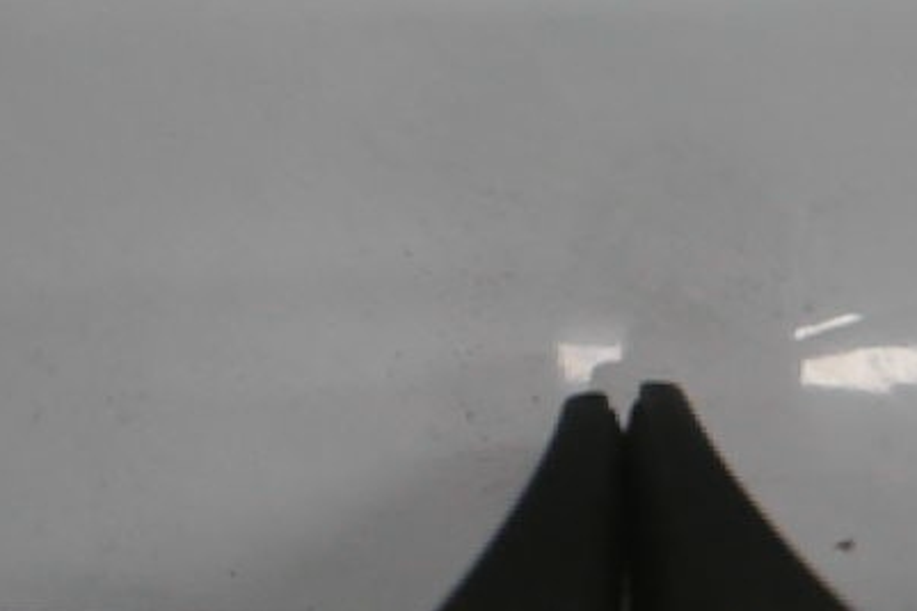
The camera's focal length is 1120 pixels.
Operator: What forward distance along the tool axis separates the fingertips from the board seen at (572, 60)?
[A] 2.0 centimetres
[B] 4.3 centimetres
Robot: [B]
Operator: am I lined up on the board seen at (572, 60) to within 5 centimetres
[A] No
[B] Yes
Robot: [B]
